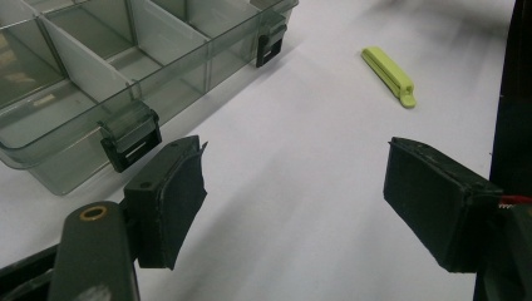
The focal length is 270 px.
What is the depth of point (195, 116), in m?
0.167
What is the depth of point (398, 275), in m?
0.136
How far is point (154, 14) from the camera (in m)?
0.155
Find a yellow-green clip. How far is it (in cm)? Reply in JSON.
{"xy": [384, 67], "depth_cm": 22.2}
